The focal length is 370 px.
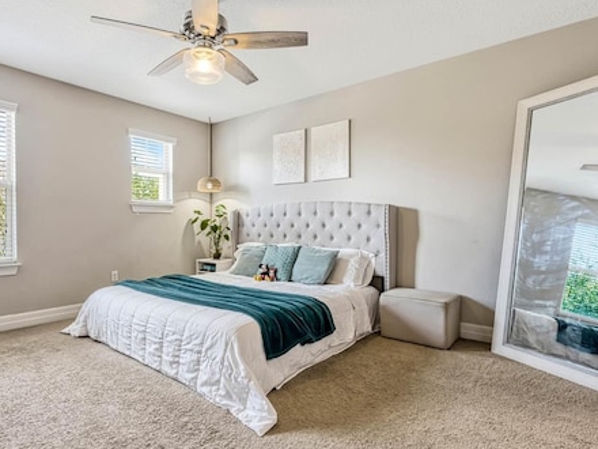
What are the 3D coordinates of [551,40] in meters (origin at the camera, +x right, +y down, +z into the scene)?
(2.03, -1.50, 3.31)

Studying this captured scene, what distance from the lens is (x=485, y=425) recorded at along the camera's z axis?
2.14m

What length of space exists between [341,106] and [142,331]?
3.25 m

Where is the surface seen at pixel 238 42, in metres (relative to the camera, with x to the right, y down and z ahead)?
(-0.40, -1.15, 2.34)

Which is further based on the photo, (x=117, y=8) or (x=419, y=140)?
(x=419, y=140)

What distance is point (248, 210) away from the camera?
5092mm

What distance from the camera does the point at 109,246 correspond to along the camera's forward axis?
14.1 feet

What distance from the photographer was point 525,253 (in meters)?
3.20

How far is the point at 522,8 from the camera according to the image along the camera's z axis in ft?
9.66

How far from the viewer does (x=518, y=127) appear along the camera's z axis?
334 centimetres

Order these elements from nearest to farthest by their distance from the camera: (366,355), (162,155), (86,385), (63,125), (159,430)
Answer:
(159,430)
(86,385)
(366,355)
(63,125)
(162,155)

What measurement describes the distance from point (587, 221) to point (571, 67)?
1.28 m

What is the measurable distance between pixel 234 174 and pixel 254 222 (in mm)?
883

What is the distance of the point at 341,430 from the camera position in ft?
6.56

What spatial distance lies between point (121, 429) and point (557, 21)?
166 inches

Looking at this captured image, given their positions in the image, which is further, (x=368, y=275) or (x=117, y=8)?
(x=368, y=275)

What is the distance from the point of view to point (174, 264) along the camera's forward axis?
5.10 metres

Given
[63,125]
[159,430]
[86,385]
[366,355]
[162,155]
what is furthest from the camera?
[162,155]

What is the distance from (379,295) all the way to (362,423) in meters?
1.83

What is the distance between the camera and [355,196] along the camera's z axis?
4331mm

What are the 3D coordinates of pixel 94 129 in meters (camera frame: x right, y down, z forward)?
(-2.44, -1.12, 4.15)

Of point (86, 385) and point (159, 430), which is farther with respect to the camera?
point (86, 385)

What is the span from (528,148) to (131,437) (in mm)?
3555
